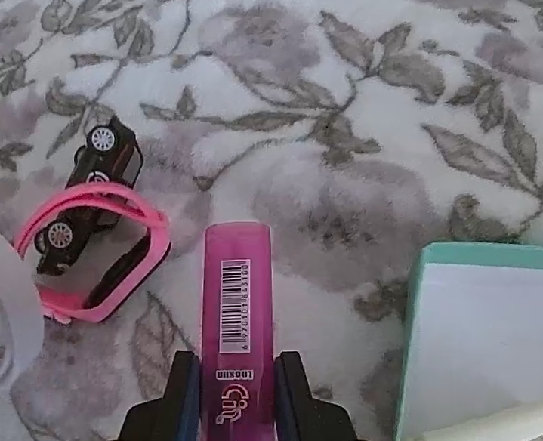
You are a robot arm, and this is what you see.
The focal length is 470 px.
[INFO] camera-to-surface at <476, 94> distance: 8.3 inches
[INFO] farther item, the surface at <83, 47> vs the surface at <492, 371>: the surface at <83, 47>
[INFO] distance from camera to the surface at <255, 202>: 7.7 inches
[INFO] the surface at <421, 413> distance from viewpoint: 5.8 inches
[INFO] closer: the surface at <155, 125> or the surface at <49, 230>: the surface at <49, 230>
